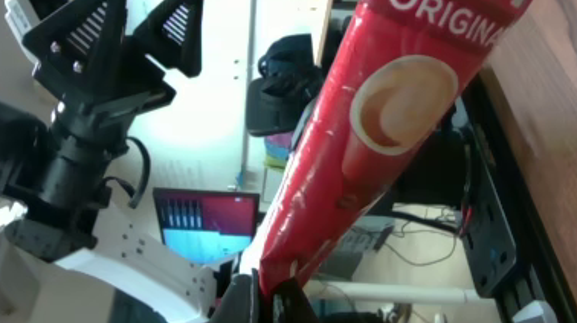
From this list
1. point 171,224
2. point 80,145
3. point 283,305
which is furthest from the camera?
point 171,224

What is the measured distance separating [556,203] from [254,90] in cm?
213.0

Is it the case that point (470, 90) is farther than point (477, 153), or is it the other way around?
point (470, 90)

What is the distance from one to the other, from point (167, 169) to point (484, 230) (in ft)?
10.45

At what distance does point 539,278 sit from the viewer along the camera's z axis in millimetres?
332

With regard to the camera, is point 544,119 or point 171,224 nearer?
point 544,119

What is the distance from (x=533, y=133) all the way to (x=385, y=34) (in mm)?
331

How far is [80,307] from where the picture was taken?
11.868 ft

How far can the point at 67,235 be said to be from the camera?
1.401 feet

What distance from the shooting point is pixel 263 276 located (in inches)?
3.60

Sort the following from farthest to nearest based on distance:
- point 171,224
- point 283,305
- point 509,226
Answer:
point 171,224, point 509,226, point 283,305

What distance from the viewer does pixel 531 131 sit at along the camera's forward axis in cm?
36.8

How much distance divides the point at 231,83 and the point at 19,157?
8.413ft

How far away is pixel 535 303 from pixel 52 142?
0.35 m

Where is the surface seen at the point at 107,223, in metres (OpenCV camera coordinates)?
(-0.173, 0.058, 0.472)

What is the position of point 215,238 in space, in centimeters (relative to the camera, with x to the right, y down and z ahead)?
(-24.1, 25.0, 164.7)

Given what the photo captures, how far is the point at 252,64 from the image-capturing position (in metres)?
2.81

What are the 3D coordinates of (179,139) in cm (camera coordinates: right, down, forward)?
(-71.6, -14.8, 320.8)

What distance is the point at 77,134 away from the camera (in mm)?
365

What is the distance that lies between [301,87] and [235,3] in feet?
2.13

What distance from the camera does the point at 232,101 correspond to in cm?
299.6

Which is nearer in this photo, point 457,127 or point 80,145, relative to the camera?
point 80,145

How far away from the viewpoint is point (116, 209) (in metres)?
0.49
